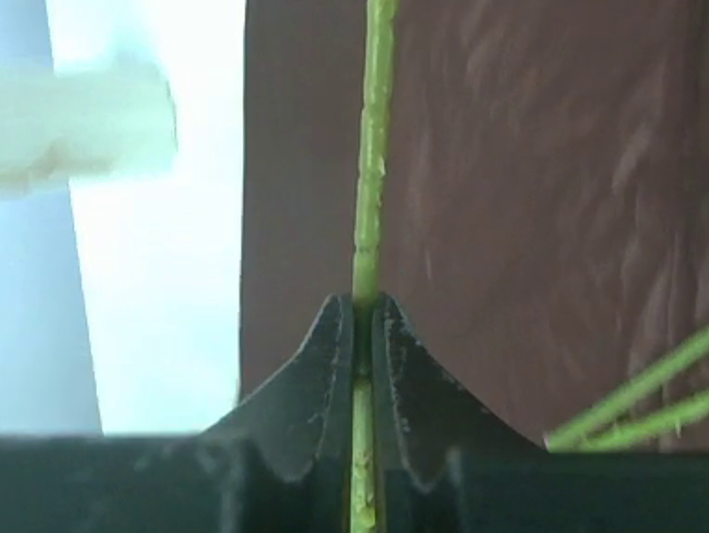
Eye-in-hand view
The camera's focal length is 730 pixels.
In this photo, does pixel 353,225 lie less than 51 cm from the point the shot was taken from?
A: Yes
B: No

A

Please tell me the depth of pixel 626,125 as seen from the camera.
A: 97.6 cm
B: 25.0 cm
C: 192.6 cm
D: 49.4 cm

B

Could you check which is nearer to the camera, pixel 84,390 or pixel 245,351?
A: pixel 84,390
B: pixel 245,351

B

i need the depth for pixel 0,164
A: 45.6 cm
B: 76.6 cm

A

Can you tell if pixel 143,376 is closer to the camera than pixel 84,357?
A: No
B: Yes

B

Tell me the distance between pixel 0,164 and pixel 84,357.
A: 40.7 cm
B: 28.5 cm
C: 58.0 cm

A

